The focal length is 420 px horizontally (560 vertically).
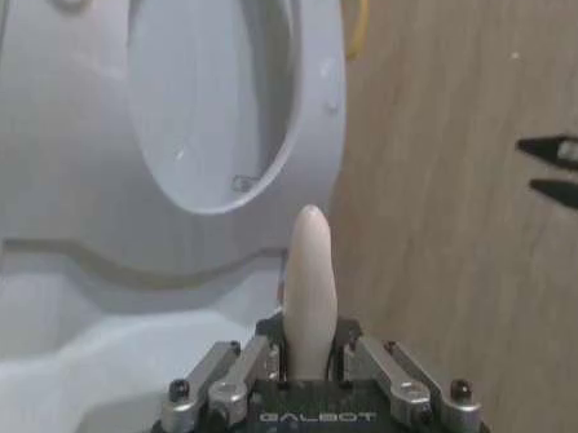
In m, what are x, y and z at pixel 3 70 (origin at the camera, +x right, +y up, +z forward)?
(-0.190, 0.073, 0.274)

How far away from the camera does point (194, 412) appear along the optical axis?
0.119 meters

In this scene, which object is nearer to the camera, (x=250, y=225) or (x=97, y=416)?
(x=97, y=416)

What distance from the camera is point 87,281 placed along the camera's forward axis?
0.390 meters

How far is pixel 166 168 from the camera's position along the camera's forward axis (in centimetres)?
45.5

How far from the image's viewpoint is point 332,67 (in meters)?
0.493

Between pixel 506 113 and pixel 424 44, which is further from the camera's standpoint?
pixel 424 44

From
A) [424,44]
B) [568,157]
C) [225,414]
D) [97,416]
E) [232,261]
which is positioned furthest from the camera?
[424,44]

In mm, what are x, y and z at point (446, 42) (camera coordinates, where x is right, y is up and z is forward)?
(278, 231, 727)

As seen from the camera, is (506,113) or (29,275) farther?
(506,113)

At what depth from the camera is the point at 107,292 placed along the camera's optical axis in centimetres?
41.1

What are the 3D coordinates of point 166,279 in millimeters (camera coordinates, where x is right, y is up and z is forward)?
(-133, -51, 453)

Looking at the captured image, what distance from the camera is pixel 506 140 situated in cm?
66.5

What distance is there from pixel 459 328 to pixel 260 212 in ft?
1.389

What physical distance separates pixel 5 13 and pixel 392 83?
65.7cm

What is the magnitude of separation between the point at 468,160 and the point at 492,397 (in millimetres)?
291

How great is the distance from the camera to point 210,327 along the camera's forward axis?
0.497 meters

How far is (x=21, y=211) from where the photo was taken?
318mm

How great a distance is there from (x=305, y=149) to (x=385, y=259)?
38.7 cm

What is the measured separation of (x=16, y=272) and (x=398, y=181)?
0.627 m

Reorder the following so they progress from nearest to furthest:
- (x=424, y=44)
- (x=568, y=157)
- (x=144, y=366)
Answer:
(x=568, y=157)
(x=144, y=366)
(x=424, y=44)

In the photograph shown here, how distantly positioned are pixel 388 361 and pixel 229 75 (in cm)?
41.3

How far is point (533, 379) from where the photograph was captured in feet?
2.058
